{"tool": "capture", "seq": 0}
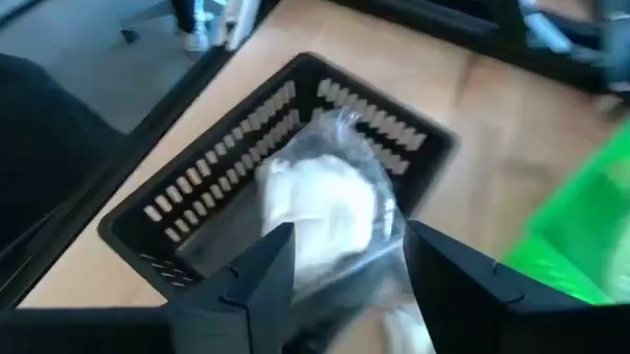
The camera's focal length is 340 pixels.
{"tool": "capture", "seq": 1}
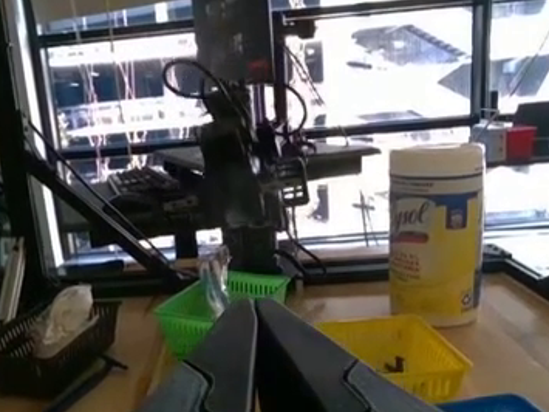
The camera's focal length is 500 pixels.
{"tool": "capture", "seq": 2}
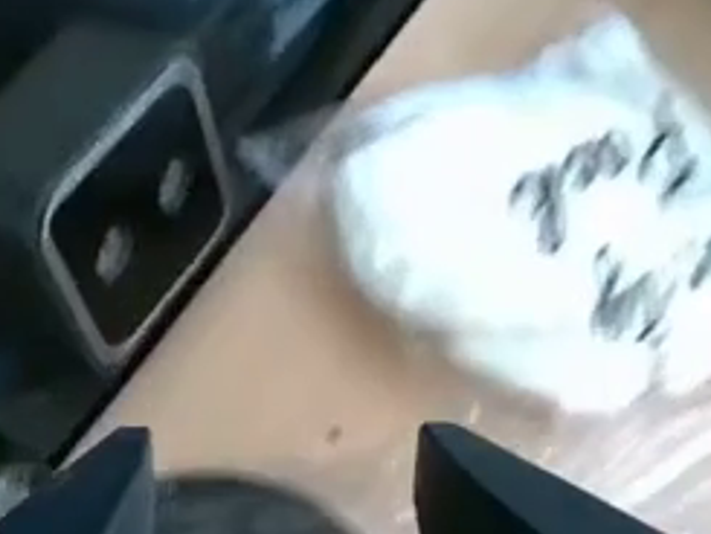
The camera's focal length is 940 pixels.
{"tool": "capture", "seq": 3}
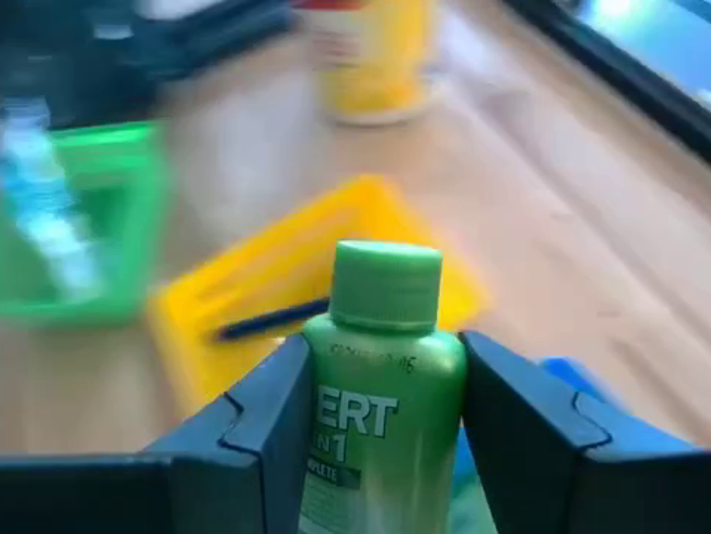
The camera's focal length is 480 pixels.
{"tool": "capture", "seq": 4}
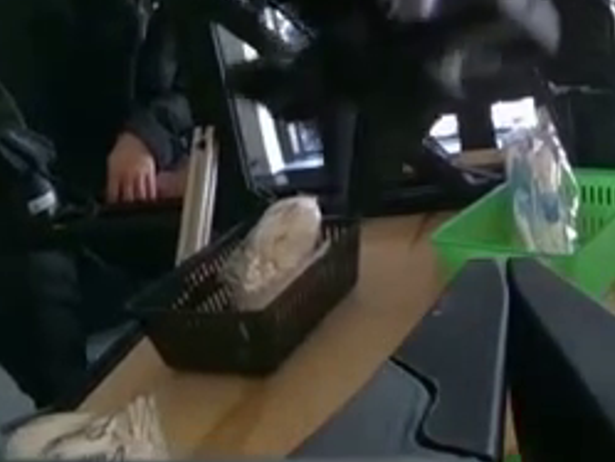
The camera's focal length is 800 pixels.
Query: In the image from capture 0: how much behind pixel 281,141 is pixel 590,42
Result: 2.5 inches
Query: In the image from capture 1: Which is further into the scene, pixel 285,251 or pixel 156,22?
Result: pixel 156,22
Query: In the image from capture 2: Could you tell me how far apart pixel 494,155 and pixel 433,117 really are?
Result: 0.5 inches
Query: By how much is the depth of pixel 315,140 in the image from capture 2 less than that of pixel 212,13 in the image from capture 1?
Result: 47.7 inches
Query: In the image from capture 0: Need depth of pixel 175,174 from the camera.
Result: 6.4 inches
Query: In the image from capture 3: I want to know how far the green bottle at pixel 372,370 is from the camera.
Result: 3.5 inches
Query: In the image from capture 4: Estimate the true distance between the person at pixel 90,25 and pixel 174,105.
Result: 8.5 inches
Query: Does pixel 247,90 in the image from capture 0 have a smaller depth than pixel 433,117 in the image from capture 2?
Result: no
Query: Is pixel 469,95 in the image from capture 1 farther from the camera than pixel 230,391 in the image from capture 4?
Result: yes
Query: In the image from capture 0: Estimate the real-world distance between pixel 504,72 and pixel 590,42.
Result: 2.9 inches
